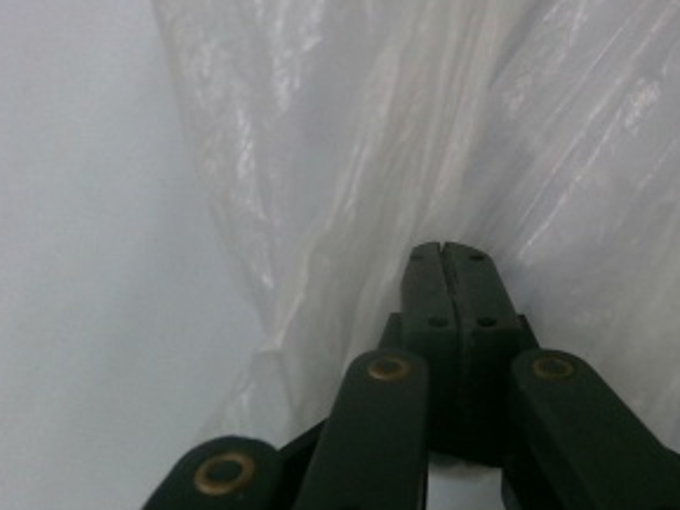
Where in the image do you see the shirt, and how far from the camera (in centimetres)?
I can't spot any shirt.
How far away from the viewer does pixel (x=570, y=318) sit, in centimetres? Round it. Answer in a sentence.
Relative to the camera, pixel (x=570, y=318) sits at a depth of 12 centimetres.
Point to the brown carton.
I can't find the brown carton in this picture.
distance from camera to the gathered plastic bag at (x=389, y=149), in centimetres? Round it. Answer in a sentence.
The z-distance from the camera to the gathered plastic bag at (x=389, y=149) is 12 centimetres.
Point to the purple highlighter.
I don't see a purple highlighter.
